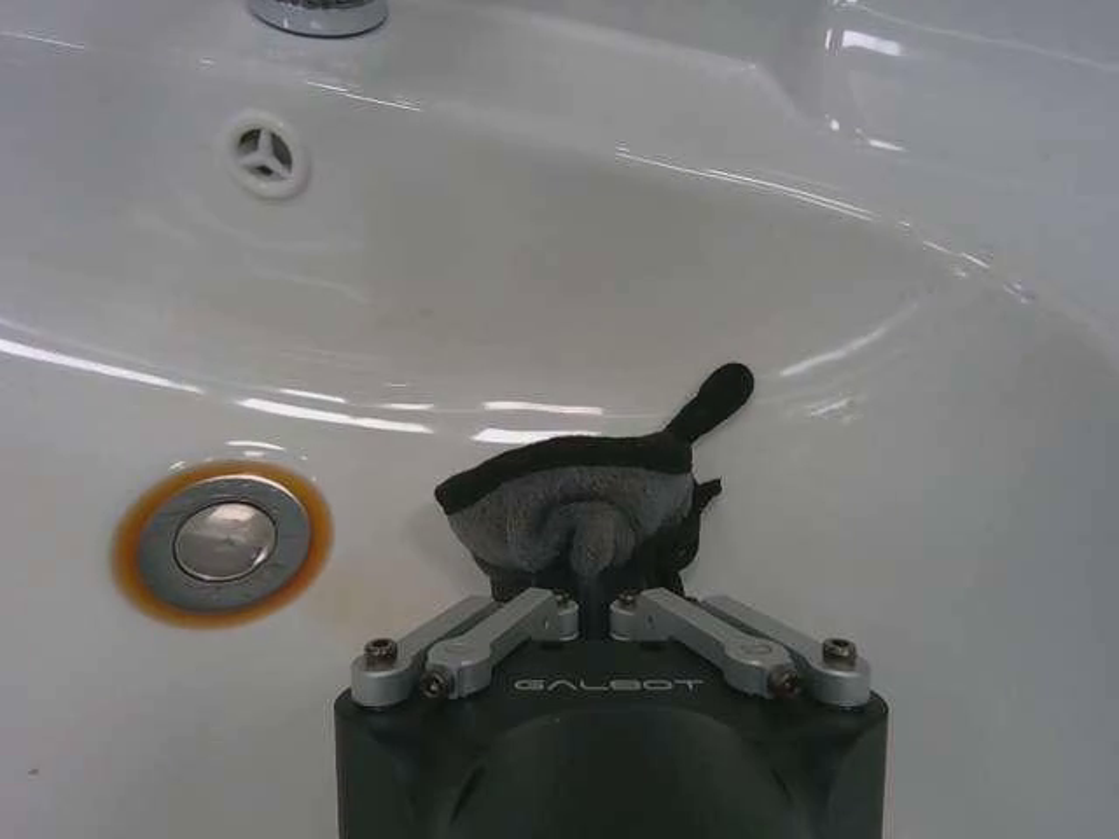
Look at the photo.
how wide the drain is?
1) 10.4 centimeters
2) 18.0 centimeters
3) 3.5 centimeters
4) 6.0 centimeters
4
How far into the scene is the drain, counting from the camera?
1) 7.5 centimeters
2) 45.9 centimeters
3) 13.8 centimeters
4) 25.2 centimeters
4
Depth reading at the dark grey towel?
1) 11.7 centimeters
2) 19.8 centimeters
2
